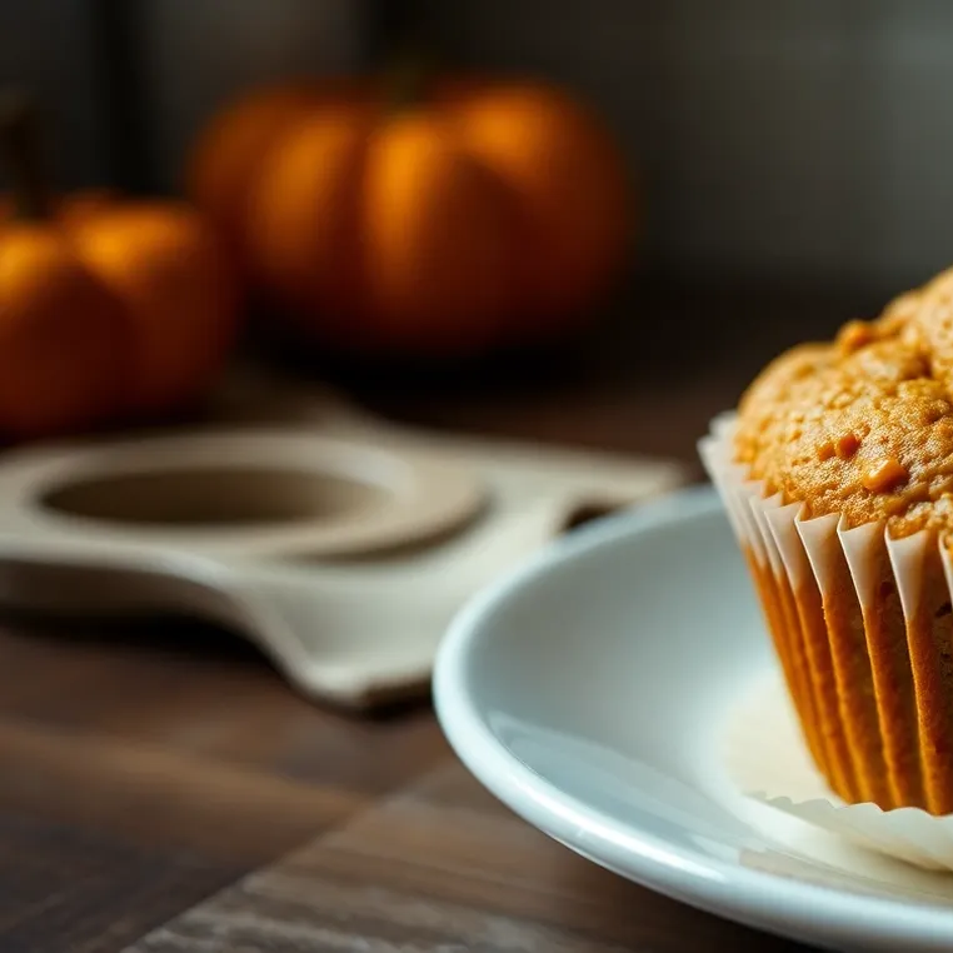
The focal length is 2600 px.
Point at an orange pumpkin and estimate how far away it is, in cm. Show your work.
Location: (417, 211)
Edges: (189, 188), (632, 229)
Span in the image = sqrt((632 - 189)^2 + (229 - 188)^2) = 445 px
Actual span: about 8.0 cm
Depth = focal length * actual span / span in the image = 2600 * 8.0 / 445 = 46.7 cm
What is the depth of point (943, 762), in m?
0.271
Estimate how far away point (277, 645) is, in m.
0.327
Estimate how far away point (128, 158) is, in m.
0.550
